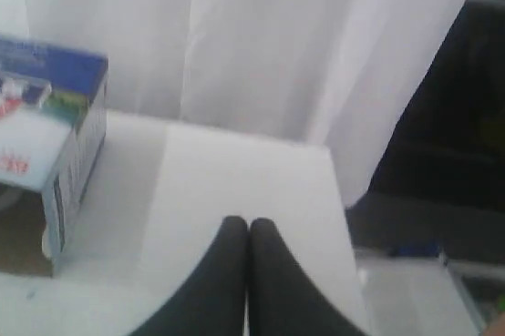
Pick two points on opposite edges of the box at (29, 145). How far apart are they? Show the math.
Real span ~ 28.8 cm
Opposite edges: (26, 274), (33, 42)
Span in the image = sqrt((33 - 26)**2 + (274 - 42)**2) = 232 px
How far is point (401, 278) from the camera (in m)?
1.348
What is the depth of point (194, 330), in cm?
6.8
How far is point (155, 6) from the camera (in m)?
0.689
